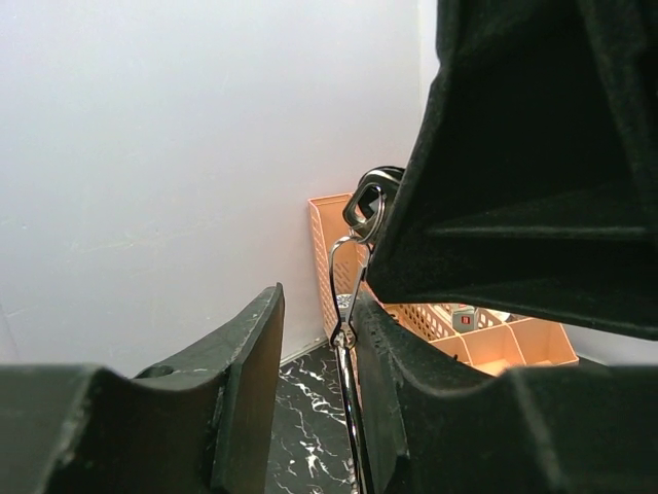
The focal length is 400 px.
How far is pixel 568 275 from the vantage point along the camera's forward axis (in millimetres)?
91

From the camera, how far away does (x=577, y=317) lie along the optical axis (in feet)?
0.274

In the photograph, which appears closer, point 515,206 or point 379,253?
point 515,206

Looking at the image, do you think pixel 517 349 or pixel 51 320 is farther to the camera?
pixel 517 349

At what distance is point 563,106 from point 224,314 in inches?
26.53

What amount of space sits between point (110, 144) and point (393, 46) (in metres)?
0.552

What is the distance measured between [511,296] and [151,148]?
593 mm

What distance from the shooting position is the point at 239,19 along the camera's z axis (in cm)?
62.4

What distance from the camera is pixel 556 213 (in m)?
0.079

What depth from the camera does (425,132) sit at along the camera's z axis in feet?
0.258

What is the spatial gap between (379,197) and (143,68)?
57.5 centimetres

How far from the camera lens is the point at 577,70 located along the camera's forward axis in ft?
0.212

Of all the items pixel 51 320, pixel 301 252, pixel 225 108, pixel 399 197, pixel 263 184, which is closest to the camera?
pixel 399 197

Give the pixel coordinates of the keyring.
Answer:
(349, 411)

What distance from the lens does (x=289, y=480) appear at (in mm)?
503

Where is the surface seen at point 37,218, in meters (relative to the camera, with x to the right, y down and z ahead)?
(-0.368, -0.040, 0.517)

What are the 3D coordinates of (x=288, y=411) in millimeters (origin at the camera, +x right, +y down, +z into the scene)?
(-51, 250, 623)

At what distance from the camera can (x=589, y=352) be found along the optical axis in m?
0.688
